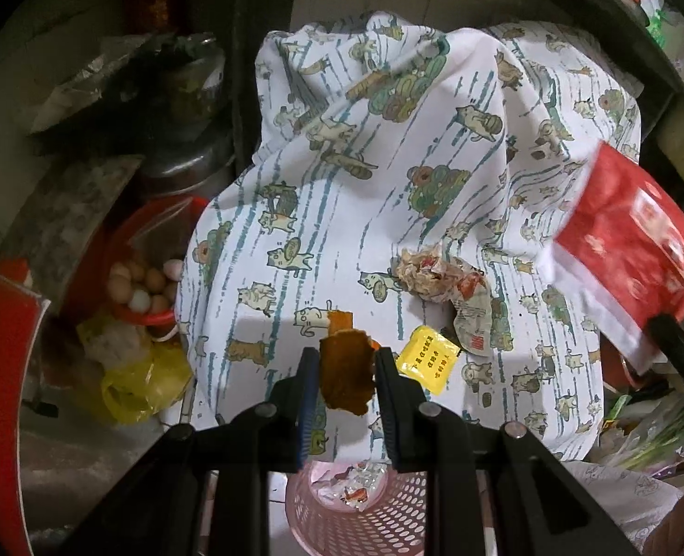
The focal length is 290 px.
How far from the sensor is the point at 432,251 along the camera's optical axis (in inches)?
11.40

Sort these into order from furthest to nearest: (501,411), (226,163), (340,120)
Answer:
1. (226,163)
2. (501,411)
3. (340,120)

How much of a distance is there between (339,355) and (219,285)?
0.19m

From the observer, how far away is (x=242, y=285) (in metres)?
0.28

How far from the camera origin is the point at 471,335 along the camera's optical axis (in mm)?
304

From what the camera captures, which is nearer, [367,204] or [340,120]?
[340,120]

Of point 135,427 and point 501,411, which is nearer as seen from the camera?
point 501,411

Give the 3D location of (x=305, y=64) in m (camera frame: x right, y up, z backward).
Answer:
(-0.051, 0.287, -0.305)

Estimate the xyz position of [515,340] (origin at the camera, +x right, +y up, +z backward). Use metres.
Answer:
(0.224, -0.081, -0.316)

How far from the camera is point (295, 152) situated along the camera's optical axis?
0.755 ft

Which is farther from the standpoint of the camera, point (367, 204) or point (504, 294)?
point (504, 294)

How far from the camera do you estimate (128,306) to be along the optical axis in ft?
1.11

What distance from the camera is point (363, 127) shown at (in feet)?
0.68

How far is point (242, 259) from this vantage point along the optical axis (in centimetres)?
28.8

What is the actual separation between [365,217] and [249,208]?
132 mm

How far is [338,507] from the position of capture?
42.7 cm

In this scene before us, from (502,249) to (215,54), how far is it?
0.49 meters

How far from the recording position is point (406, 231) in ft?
1.08

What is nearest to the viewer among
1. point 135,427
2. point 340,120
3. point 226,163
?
point 340,120

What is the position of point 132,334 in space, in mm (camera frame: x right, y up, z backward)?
(-328, -87, -353)

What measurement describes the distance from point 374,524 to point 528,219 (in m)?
0.59

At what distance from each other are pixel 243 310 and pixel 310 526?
0.34 m

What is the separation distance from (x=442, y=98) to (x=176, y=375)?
0.51 meters
